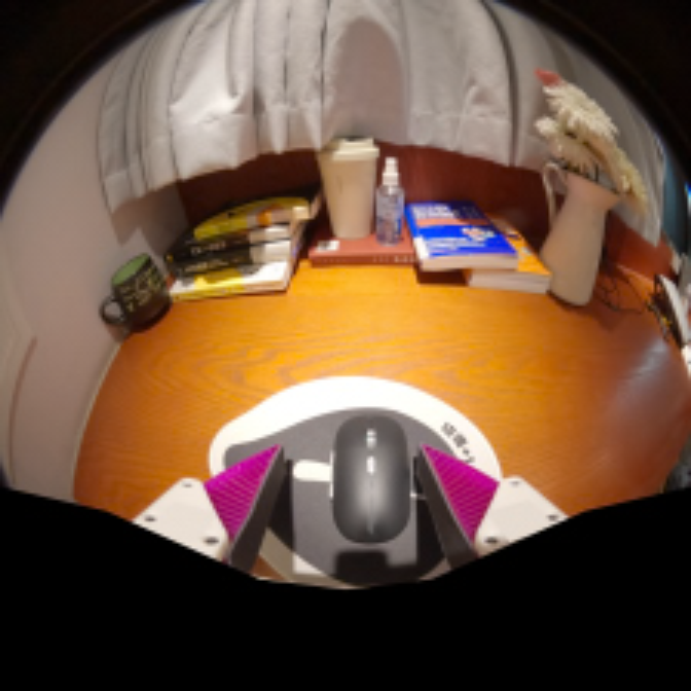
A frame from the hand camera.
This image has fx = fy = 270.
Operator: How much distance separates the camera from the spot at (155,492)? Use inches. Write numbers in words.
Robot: Seven inches.
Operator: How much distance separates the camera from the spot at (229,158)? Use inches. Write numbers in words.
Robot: Nine inches.
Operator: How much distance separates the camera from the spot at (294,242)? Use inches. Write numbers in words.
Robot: Fifteen inches.
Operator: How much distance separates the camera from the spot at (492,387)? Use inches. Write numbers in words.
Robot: Ten inches.
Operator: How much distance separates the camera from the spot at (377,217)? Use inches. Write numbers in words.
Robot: Fourteen inches.
